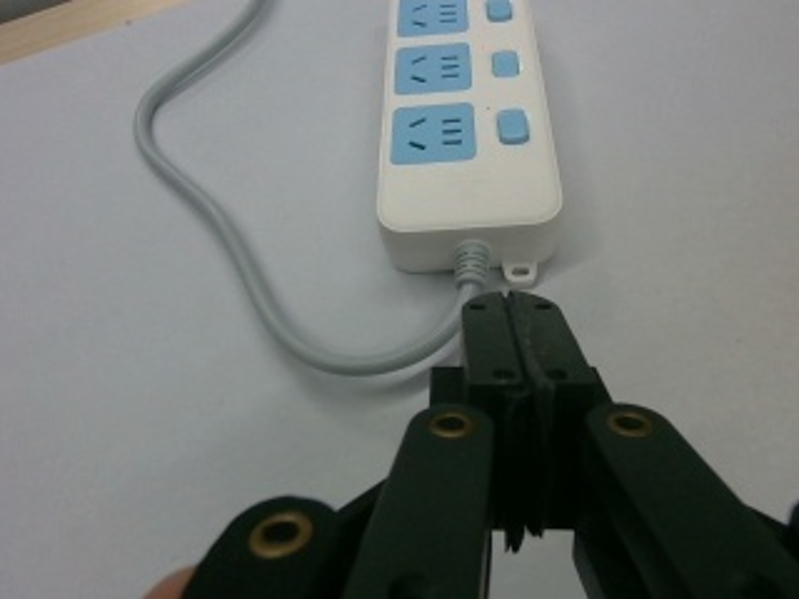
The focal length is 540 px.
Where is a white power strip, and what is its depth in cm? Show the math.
Position in the image: (468, 180)
Endpoints: (383, 143), (553, 143)
Apparent size = 553 - 383 = 170 px
Physical size ≈ 6.9 cm
Distance = focal length · physical size / apparent size = 540 · 6.9 / 170 = 21.9 cm
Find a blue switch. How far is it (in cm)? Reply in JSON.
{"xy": [510, 118], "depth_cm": 22.2}
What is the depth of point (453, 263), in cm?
21.3
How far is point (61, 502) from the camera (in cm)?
18.3
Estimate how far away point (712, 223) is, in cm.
22.6
